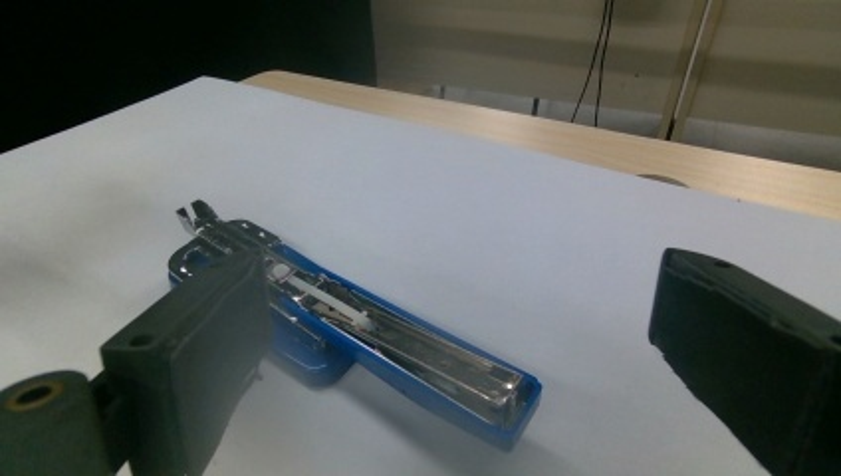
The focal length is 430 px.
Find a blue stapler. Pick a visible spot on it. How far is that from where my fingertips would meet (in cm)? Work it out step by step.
Where the fingertips would meet: pixel (453, 262), depth ≈ 11.2 cm
Blue stapler: pixel (340, 328), depth ≈ 17.4 cm
Ahead = object depth - fingertip depth = 17.4 - 11.2 = 6.2 cm
Right of the fingertips ≈ -4.1 cm
Down from the fingertips ≈ 3.0 cm
Straight-line distance = √(ahead² + right² + down²) = √(6.2² + (-4.1)² + 3.0²) = 8.0 cm
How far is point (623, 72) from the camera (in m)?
1.268
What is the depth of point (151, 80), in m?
0.802
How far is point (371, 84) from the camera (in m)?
1.331
